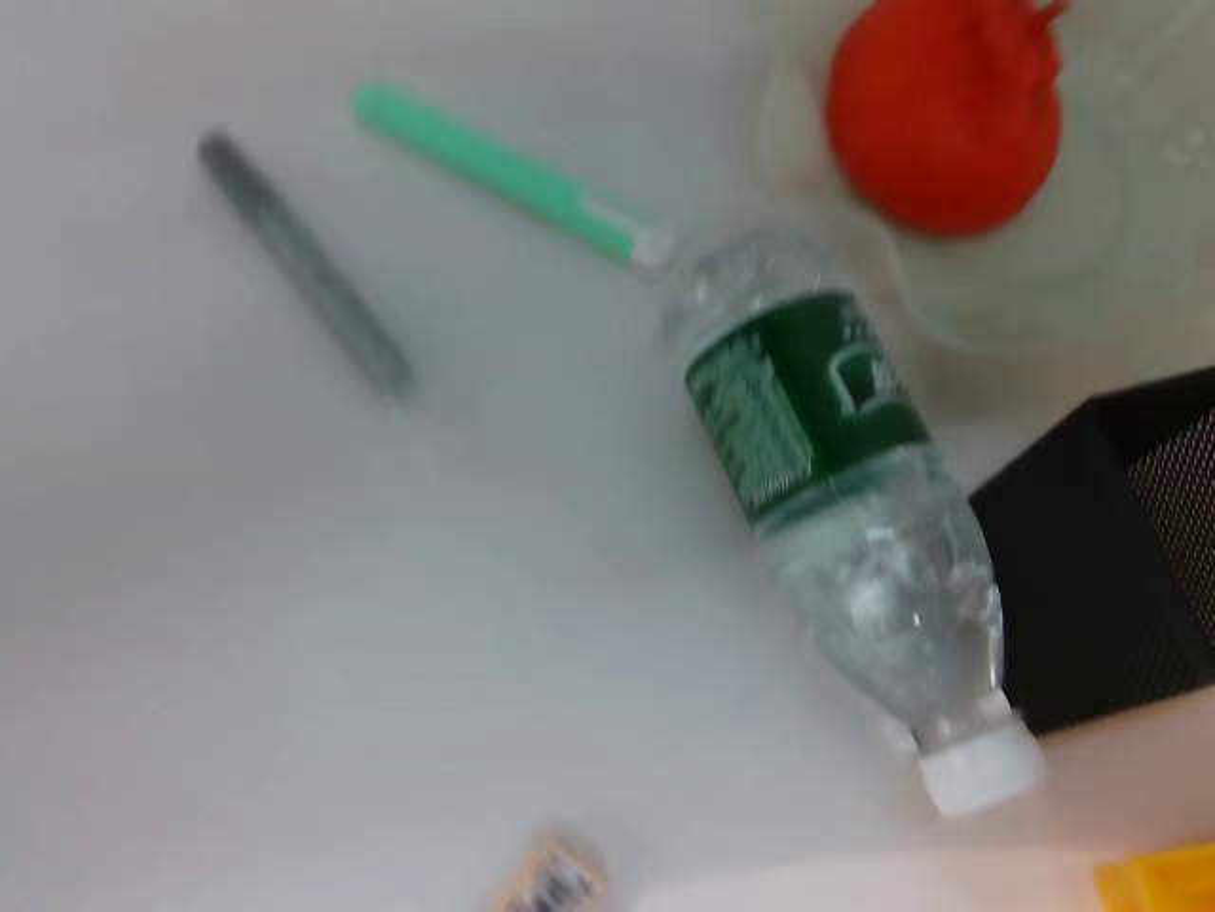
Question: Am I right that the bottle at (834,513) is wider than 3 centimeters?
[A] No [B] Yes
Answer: B

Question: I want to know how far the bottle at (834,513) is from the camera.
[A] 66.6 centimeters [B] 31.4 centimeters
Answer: B

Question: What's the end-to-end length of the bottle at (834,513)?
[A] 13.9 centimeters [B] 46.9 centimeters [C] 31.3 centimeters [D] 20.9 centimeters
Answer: D

